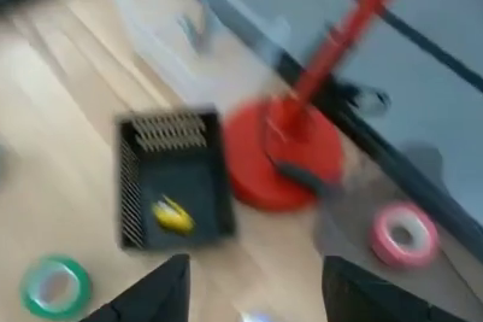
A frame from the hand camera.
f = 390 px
Where would the pink tape roll land, top or bottom, once the image is given a quarter-turn counterclockwise?
Top.
If the gripper moved right, as seen from its wrist camera, would that carry it toward the pink tape roll?
Yes.
